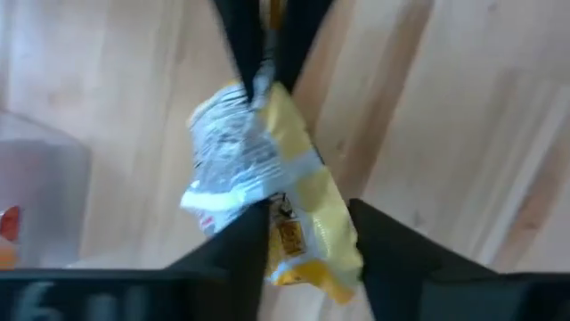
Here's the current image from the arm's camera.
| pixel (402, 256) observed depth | 68 mm. |
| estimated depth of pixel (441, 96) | 173 mm. |
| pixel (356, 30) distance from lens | 178 mm. |
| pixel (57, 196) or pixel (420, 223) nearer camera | Pixel (420, 223). |
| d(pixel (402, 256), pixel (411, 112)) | 132 mm. |
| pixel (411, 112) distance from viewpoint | 179 mm. |
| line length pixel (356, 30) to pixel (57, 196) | 254 mm. |
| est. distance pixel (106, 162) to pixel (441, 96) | 252 mm. |
